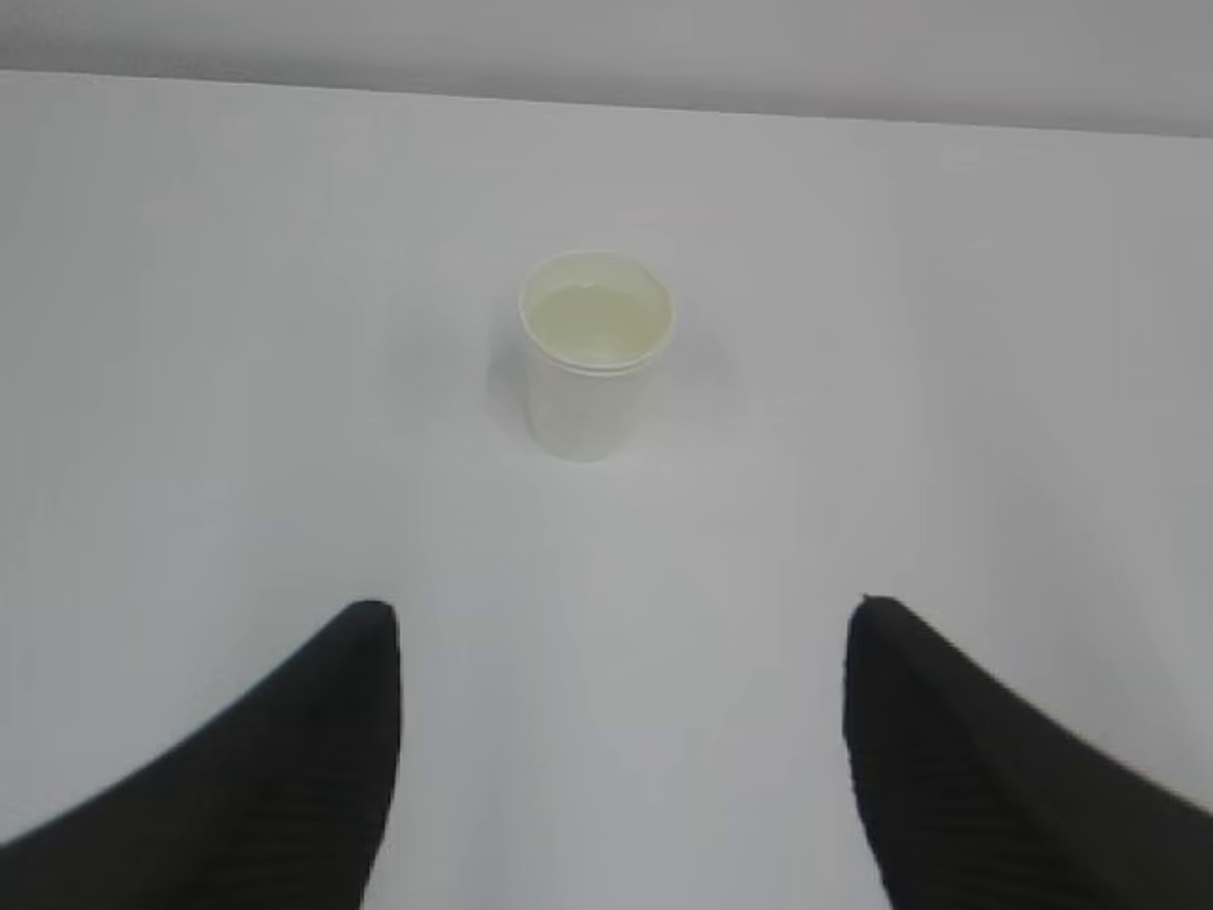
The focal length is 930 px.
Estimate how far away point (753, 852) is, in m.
0.359
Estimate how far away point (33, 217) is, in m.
0.529
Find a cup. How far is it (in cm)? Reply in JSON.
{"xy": [596, 311], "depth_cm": 44.6}
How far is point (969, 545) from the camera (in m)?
0.454
